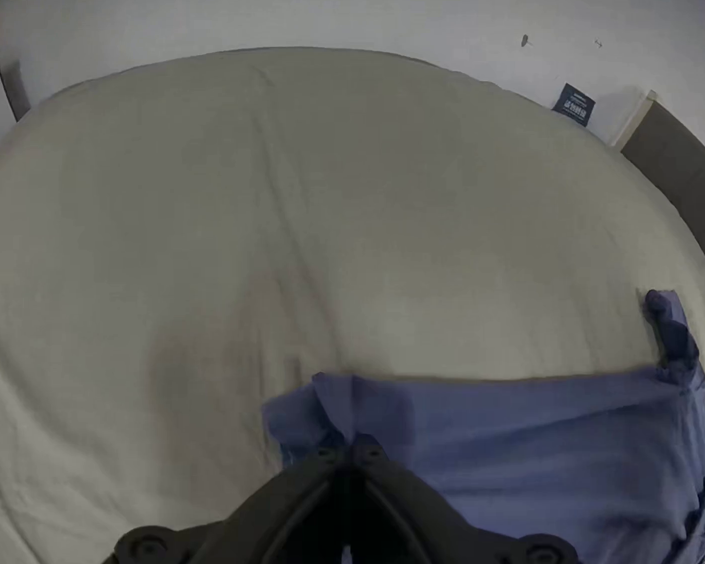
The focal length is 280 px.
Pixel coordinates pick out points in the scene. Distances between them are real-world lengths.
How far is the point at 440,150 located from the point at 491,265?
15.3 cm

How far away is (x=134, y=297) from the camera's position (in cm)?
13.8

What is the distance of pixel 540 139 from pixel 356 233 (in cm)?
47.1

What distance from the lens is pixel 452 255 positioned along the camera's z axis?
0.191 m

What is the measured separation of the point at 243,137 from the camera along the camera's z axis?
0.786ft

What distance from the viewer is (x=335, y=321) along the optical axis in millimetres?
150

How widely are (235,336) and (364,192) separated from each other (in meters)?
0.140

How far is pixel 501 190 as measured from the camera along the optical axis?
0.258 meters

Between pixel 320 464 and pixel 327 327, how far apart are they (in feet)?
0.252

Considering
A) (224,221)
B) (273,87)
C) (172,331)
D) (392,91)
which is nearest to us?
(172,331)

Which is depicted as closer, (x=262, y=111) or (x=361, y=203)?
(x=361, y=203)

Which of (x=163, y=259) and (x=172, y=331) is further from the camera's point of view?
(x=163, y=259)

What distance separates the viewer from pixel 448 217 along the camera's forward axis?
0.213 m

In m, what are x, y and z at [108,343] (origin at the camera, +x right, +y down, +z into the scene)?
(-0.139, 0.030, 0.120)

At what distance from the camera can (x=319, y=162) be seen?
8.95 inches

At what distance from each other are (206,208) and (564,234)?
32.9 cm

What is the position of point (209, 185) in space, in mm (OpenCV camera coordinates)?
(-109, -77, 196)

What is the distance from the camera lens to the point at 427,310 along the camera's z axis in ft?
0.535

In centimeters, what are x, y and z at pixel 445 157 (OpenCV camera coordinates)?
(9.5, -13.1, 27.1)

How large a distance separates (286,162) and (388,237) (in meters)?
0.109

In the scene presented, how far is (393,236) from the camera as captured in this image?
0.191m

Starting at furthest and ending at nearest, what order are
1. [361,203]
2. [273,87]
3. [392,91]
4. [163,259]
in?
[392,91] → [273,87] → [361,203] → [163,259]

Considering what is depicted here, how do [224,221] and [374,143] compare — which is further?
[374,143]
